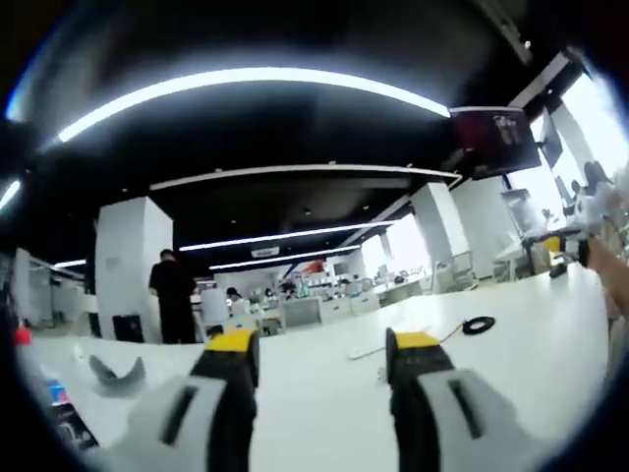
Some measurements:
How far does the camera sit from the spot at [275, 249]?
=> 18.5 ft.
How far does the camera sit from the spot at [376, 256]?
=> 19.0 ft.
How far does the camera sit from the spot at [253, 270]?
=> 17.9 ft.
